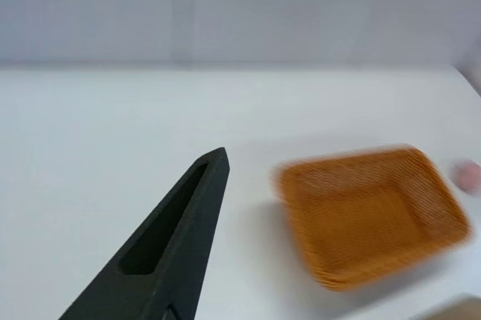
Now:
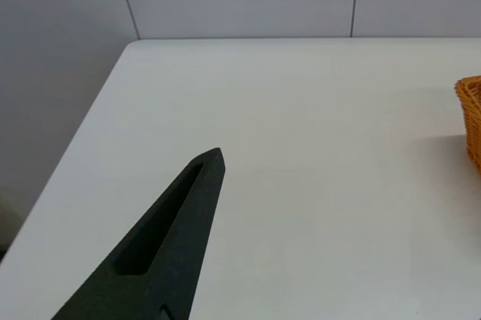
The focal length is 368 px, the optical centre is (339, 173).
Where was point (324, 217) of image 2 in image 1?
hidden
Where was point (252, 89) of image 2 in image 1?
[57, 160]
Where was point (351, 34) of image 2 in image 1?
[177, 66]
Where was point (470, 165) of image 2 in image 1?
[287, 233]
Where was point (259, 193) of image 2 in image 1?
hidden
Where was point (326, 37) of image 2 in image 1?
[147, 71]
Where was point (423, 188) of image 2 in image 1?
[245, 266]
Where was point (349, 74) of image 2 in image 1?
[174, 126]
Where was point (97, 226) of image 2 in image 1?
out of view
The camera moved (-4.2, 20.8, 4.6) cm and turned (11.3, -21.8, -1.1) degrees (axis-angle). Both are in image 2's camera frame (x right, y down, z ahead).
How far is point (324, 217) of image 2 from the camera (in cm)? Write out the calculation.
Same point in image 1: hidden, so can't triangulate
Depth ≈ 38.9 cm
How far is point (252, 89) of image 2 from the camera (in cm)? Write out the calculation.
Same point in image 1: (57, 160)
Lens distortion: small
Corrected for the turn = (57, 160) rotated by (-11.3, 21.8, 1.1) degrees = (234, 226)
Parallax in y = 226 − 89 = 137 px
Pixels from centre = 226 − 173 = 53 px
Depth = (focal length × move down − pixels from centre × move ahead) / parallax = (368 × 20.8 − 53 × 4.6) / 137 = (7654.4 − 243.8) / 137 = 7410.6 / 137 = 54.1 cm
